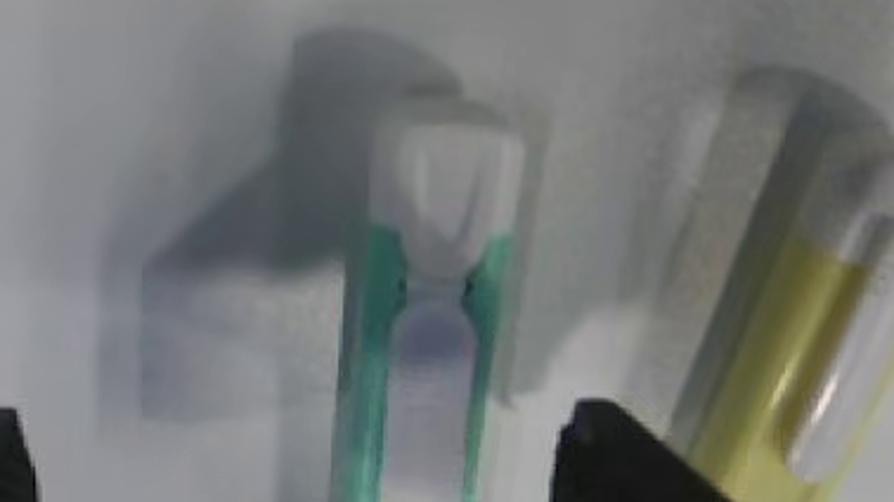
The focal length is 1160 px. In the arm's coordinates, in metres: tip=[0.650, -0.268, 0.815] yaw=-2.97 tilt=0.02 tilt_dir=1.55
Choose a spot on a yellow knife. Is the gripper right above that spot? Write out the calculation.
Yellow knife: at (828, 382)
Spot straight below the gripper: (284, 353)
Gap right in the image ≈ 0.059 m
Gap up in the image ≈ 0.004 m
Image right, in the arm's axes = (cos(yaw), sin(yaw)) = (cos(-2.97), sin(-2.97)) = (-0.985, -0.171)
Image up, in the arm's axes = (-sin(yaw), cos(yaw)) = (0.171, -0.985)
Move = gap right · image right + gap up · image up = 0.059 · (-0.985, -0.171) + 0.004 · (0.171, -0.985) = (-0.057, -0.014) m
Target = tip + move = (0.650, -0.268) + (-0.057, -0.014) = (0.593, -0.282) m
Length of the move = √((-0.057)² + (-0.014)²) = 0.059 m
Lined up (within 0.02 m)? 0.059 ≥ 0.02, so no
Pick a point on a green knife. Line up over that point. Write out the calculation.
Green knife: at (415, 474)
Spot straight below the gripper: (284, 353)
Gap right in the image ≈ 0.014 m
Gap up in the image ≈ -0.007 m
Image right, in the arm's axes = (cos(yaw), sin(yaw)) = (cos(-2.97), sin(-2.97)) = (-0.985, -0.171)
Image up, in the arm's axes = (-sin(yaw), cos(yaw)) = (0.171, -0.985)
Move = gap right · image right + gap up · image up = 0.014 · (-0.985, -0.171) + (-0.007) · (0.171, -0.985) = (-0.015, 0.005) m
Target = tip + move = (0.650, -0.268) + (-0.015, 0.005) = (0.635, -0.263) m
Length of the move = √((-0.015)² + 0.005²) = 0.016 m
Lined up already (within 0.02 m)? 0.016 < 0.02, so yes
